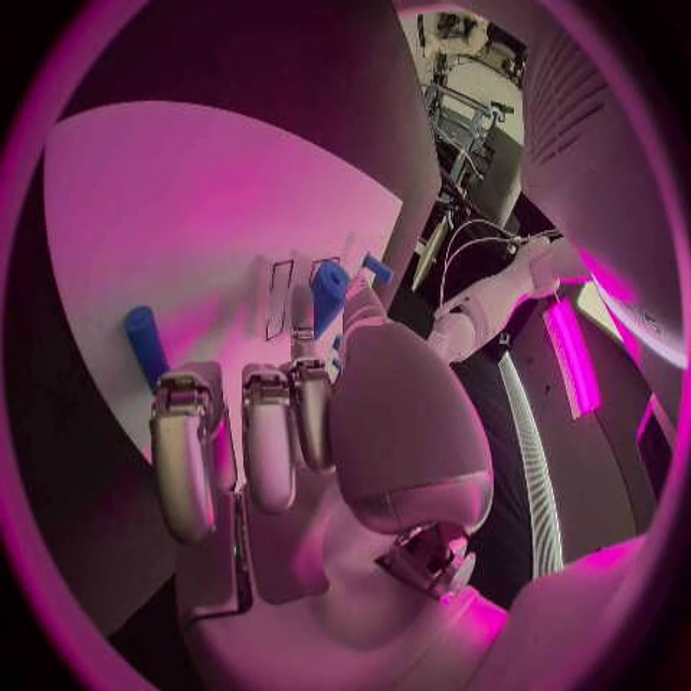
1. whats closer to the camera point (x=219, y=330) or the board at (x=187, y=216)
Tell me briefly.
Going with the board at (x=187, y=216).
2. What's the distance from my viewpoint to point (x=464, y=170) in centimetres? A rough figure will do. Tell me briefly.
97 cm.
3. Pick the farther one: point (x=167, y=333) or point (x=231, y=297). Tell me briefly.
Point (x=231, y=297) is further.
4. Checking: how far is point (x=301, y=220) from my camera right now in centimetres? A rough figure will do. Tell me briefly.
I'd say 13 cm.
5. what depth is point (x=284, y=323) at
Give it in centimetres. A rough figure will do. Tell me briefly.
It's about 16 cm away.
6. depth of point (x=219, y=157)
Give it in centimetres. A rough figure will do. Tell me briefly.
About 6 cm from the camera.
